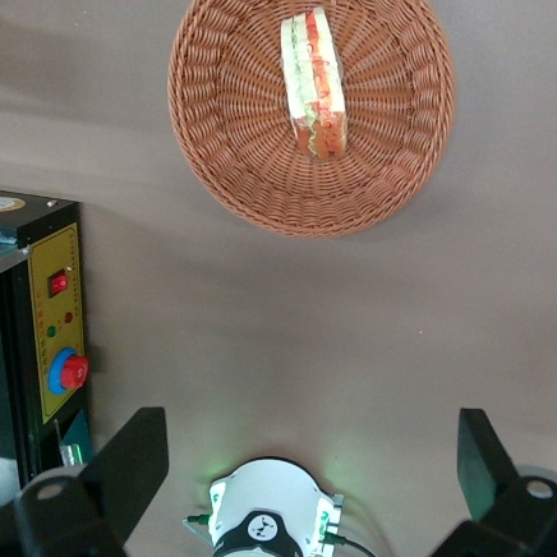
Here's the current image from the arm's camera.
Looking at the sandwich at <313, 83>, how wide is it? 5.2 cm
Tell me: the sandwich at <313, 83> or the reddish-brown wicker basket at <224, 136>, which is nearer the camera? the sandwich
